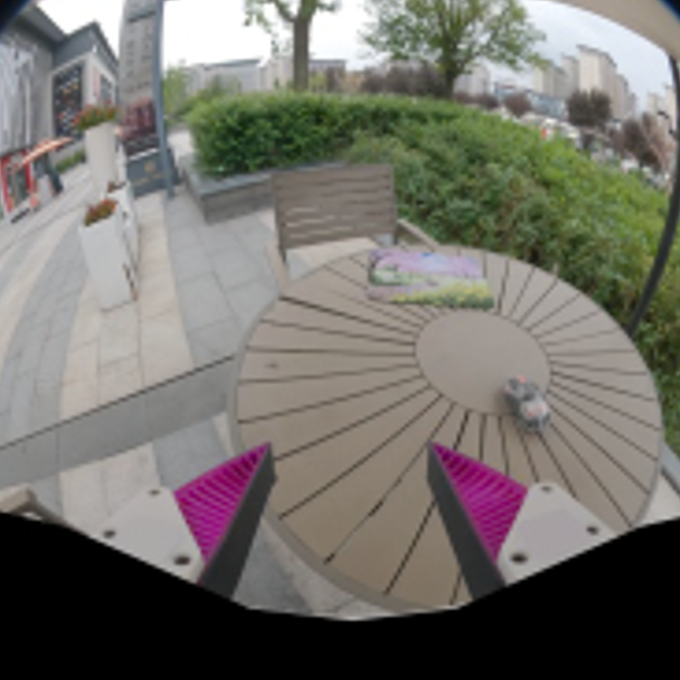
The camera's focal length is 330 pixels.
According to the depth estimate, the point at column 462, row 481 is 11.8 cm from the camera.
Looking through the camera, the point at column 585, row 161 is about 209.2 cm away.
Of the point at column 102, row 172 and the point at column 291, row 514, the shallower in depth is the point at column 291, row 514.
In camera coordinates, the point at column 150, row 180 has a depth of 383.4 cm.
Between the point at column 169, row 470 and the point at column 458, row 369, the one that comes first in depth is the point at column 458, row 369.
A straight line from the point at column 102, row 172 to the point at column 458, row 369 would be 572.1 cm long.
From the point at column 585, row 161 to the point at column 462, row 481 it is 353.3 cm.
